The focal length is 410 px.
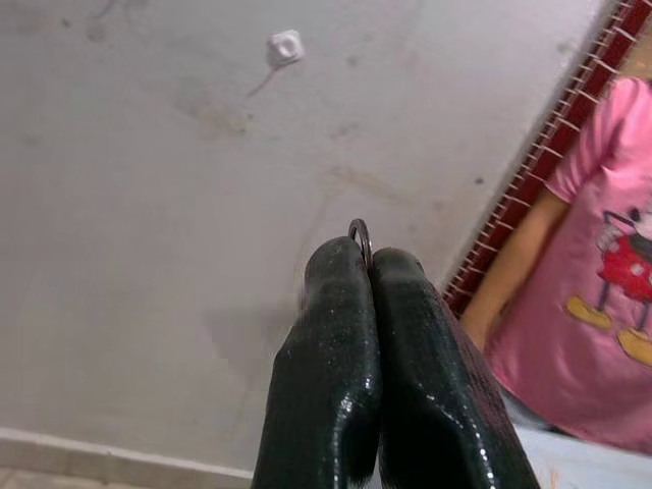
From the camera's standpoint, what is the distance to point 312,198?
725mm

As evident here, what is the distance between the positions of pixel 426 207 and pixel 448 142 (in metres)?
0.125

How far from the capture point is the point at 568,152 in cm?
69.9

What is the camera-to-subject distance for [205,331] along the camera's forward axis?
76.6 centimetres

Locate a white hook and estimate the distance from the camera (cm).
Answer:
[286,46], 64.2 cm

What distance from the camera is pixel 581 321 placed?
648 mm

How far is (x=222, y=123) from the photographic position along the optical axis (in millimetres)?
659

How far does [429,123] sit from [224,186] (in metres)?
0.374

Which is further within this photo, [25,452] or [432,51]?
[25,452]

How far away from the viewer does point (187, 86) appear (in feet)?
2.077

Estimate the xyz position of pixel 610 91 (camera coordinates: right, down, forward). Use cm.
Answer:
(47.2, -24.6, 67.6)

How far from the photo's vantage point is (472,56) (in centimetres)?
70.2

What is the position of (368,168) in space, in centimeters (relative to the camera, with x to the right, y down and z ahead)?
(7.5, -12.6, 72.9)

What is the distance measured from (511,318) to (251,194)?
0.503 m

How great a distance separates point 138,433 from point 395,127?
2.533ft

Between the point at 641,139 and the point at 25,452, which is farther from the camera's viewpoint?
the point at 25,452

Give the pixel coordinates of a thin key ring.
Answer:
(360, 231)

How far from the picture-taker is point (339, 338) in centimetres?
6.1
